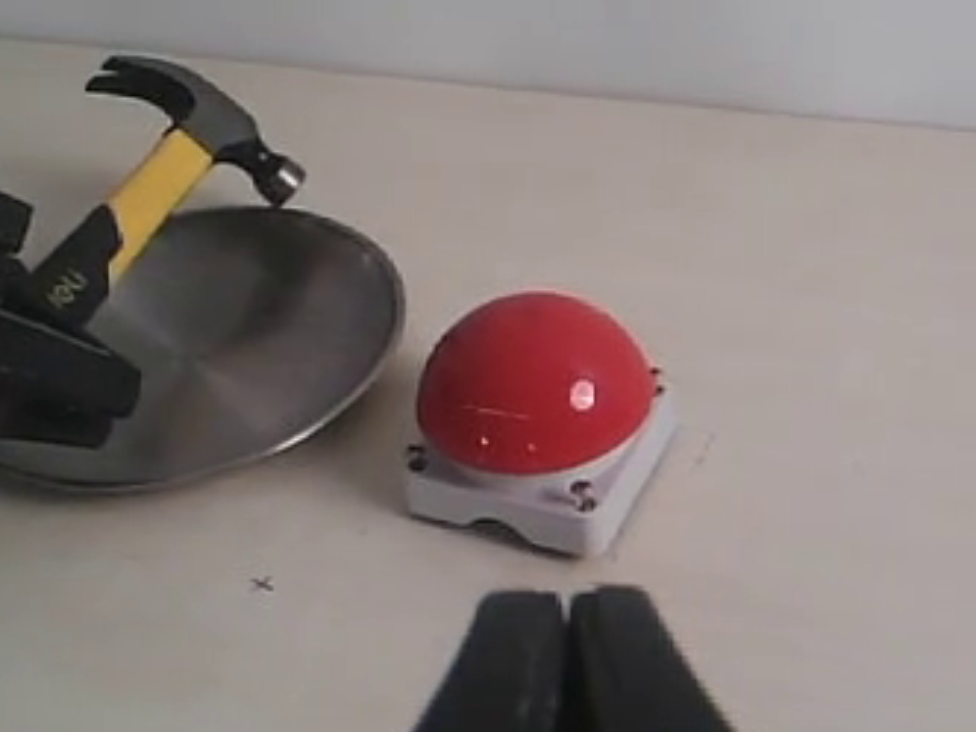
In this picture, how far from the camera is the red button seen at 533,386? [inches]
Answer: 20.8 in
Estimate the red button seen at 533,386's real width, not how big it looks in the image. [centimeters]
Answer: 8.8 cm
